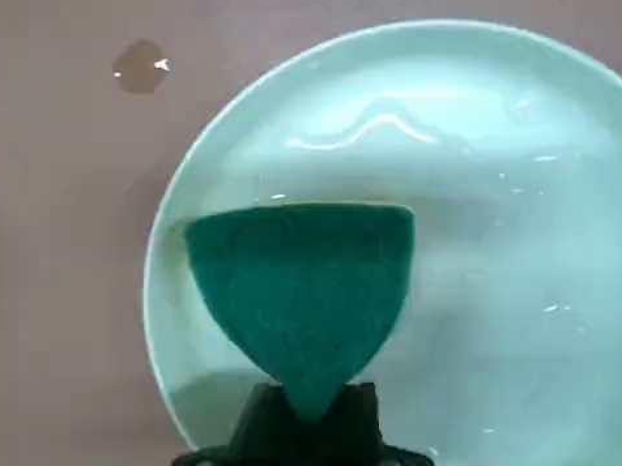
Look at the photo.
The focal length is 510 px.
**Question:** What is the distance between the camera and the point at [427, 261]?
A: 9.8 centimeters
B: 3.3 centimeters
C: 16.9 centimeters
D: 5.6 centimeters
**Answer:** C

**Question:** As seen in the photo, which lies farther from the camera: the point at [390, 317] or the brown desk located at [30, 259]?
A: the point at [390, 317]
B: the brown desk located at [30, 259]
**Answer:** B

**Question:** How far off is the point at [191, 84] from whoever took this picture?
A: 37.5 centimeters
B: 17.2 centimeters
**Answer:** B

